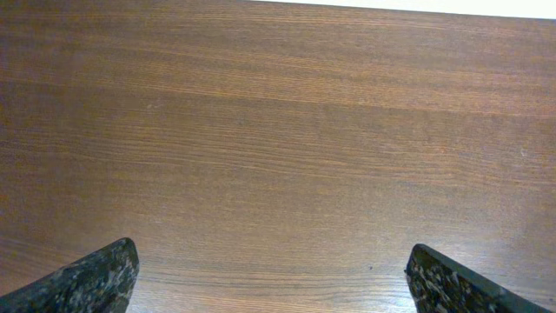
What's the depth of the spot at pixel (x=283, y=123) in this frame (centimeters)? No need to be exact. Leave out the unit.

40

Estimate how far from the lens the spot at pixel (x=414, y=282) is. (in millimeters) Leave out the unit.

93

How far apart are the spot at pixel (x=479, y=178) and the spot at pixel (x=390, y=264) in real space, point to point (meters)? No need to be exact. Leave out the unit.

0.18

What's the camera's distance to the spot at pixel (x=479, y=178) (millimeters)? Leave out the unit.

395

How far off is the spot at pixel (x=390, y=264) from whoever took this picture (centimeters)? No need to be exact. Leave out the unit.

39

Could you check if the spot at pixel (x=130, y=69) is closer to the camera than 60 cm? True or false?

true

